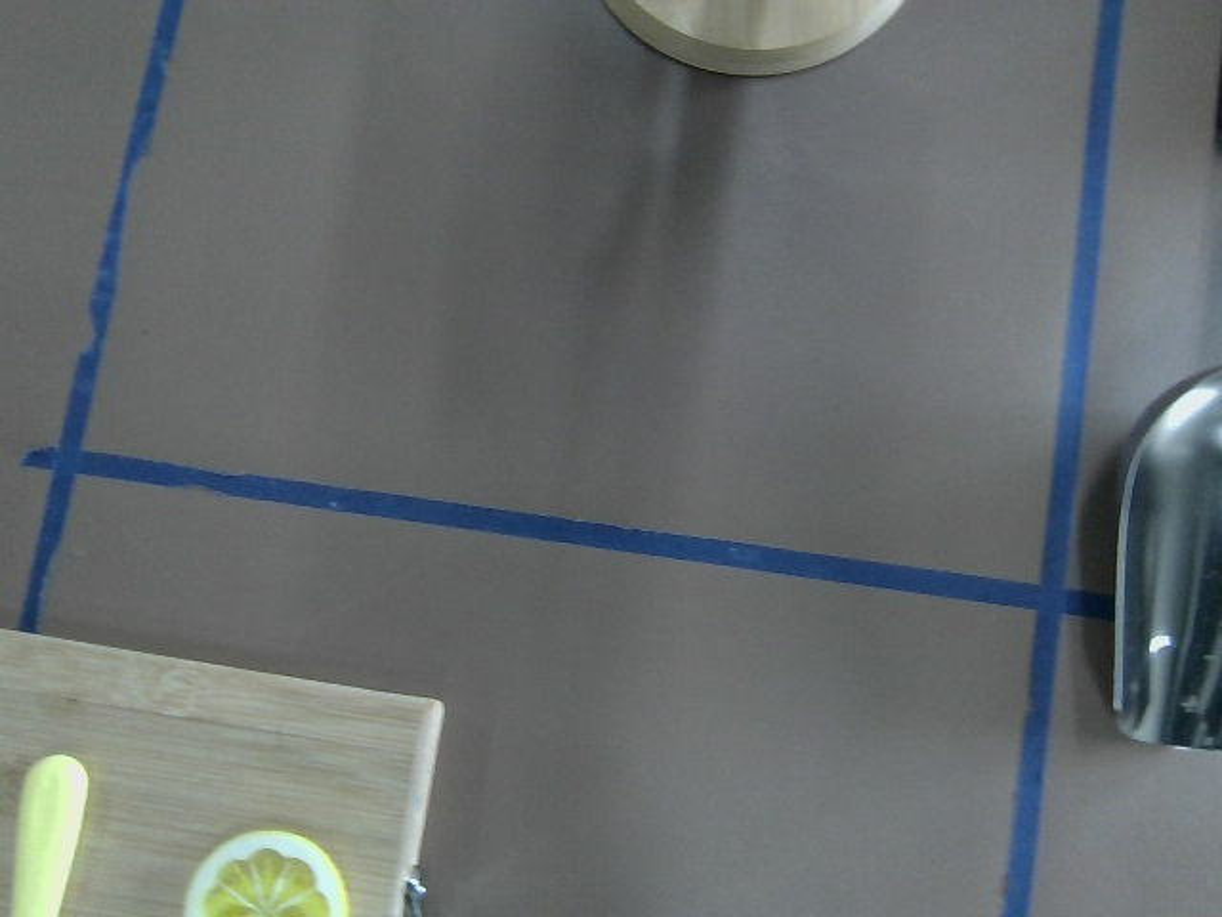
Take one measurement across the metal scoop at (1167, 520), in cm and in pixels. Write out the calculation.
Real size: about 13.2 cm
Opposite edges: (1167, 394), (1167, 744)
Size in pixels = 744 - 394 = 350 px
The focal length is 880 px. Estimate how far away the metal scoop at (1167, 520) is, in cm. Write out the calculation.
Distance from the camera = focal length * real size / size in pixels = 880 * 13.2 / 350 = 33.2 cm
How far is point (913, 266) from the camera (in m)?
0.364
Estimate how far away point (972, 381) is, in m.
0.358
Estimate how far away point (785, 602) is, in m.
0.351
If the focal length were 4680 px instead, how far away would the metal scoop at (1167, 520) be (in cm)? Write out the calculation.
Distance from the camera = focal length * real size / size in pixels = 4680 * 13.2 / 350 = 176.5 cm
